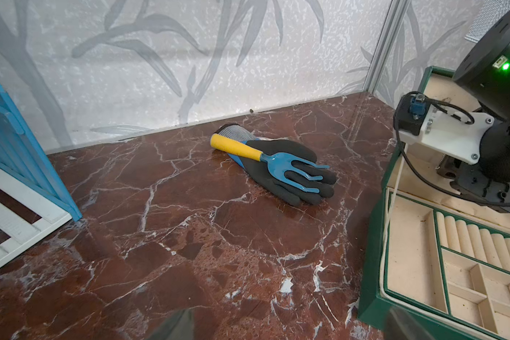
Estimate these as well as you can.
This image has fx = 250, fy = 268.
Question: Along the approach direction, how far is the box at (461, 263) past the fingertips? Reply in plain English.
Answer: Roughly 16.6 cm.

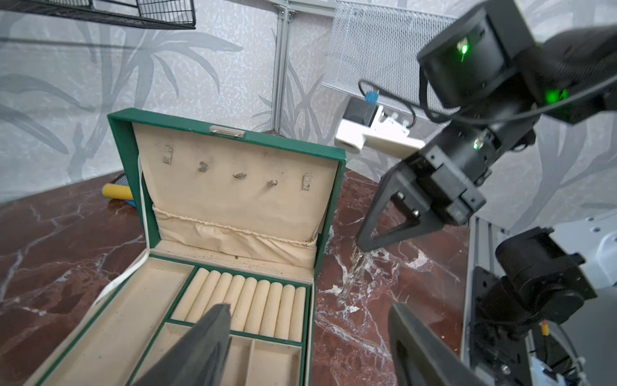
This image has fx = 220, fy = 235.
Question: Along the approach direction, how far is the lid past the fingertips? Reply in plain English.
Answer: Roughly 19.3 cm.

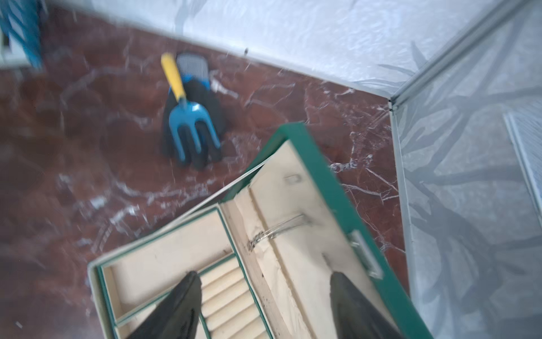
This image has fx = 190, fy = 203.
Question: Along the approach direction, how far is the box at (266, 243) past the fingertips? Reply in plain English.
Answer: Roughly 11.7 cm.

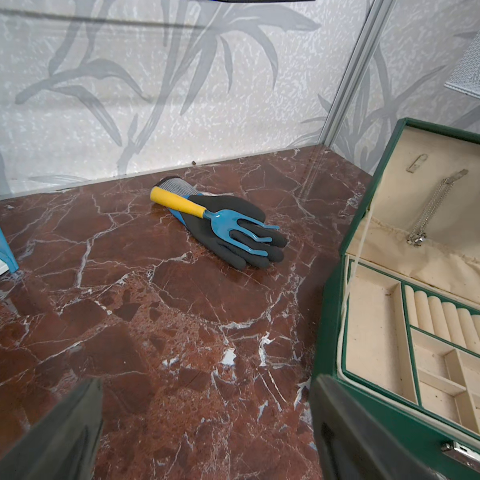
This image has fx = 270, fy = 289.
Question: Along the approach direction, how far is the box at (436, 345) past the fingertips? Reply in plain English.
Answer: Roughly 14.3 cm.

